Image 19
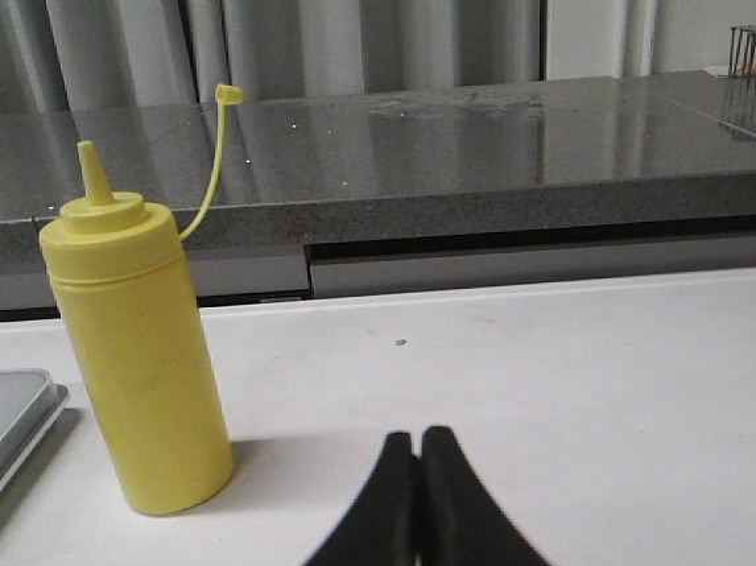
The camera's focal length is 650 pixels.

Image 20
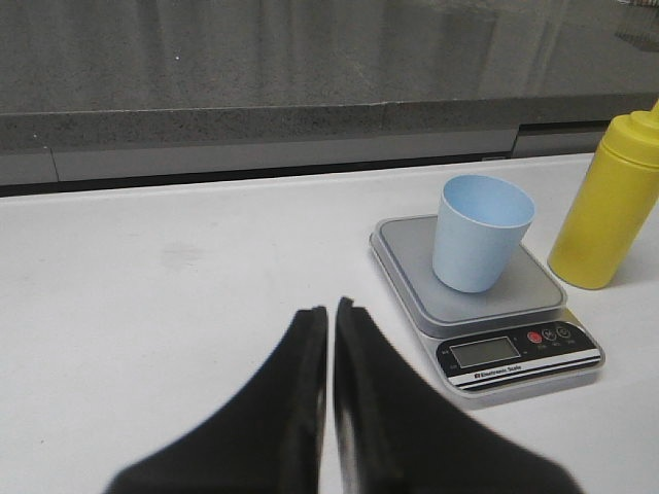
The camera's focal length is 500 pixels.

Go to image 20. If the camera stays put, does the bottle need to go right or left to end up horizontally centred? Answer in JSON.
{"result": "left"}
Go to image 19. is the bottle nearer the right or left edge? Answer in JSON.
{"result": "left"}
